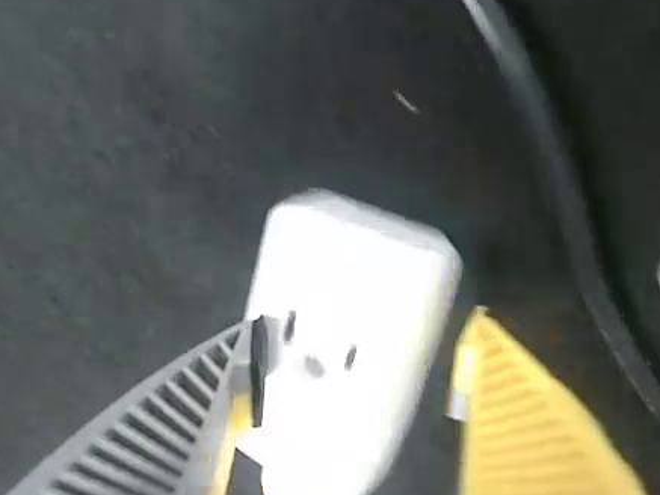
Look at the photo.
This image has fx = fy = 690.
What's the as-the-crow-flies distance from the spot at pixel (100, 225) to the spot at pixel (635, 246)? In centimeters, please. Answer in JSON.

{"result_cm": 9.5}

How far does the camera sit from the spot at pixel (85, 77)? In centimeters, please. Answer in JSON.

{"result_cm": 11.5}

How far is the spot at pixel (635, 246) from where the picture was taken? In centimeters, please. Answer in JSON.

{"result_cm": 12.3}

